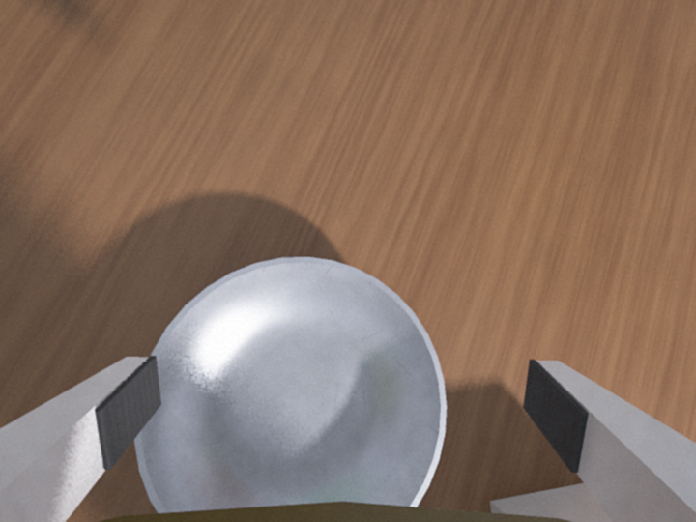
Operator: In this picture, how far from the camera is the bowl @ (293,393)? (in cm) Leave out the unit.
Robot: 21.2
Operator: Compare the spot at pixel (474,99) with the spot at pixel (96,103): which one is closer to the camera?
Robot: spot at pixel (96,103)
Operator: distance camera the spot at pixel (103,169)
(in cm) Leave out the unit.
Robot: 21.8
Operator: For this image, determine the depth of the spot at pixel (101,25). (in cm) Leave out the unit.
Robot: 23.0
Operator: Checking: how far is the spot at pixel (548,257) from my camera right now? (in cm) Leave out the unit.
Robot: 25.7
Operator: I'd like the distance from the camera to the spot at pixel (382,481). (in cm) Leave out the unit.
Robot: 20.0
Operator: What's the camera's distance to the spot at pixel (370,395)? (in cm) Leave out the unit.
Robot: 21.9
